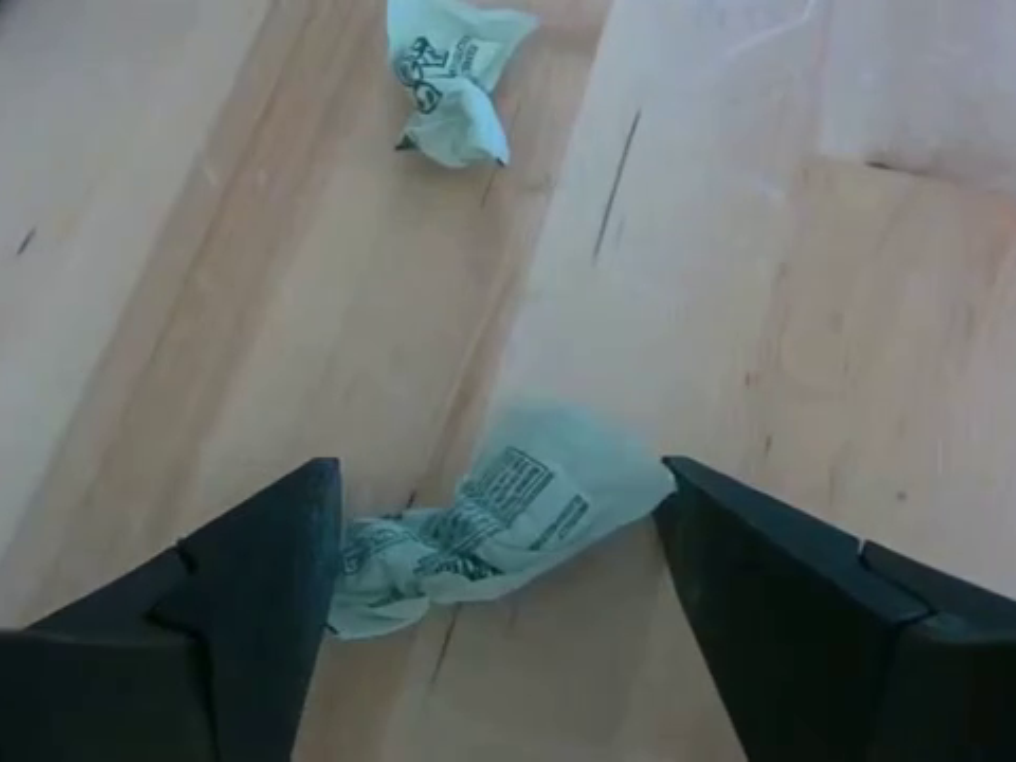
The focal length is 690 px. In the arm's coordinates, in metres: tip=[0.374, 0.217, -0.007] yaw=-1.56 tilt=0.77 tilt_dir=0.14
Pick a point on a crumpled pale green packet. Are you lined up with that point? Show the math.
Crumpled pale green packet: pixel (487, 536)
Going straight down, the gripper lands at: (518, 494)
Offset right in the image ≈ -0.004 m
Offset up in the image ≈ -0.008 m
Image right, in the arm's axes = (cos(yaw), sin(yaw)) = (cos(-1.56), sin(-1.56)) = (0.011, -1.000)
Image up, in the arm's axes = (-sin(yaw), cos(yaw)) = (1.000, 0.011)
Move = offset right × image right + offset up × image up = -0.004 × (0.011, -1.000) + (-0.008) × (1.000, 0.011) = (-0.008, 0.004) m
Target = tip + move = (0.374, 0.217) + (-0.008, 0.004) = (0.366, 0.221) m
Length of the move = √((-0.008)² + 0.004²) = 0.009 m
Lined up (within 0.02 m)? 0.009 < 0.02, so yes
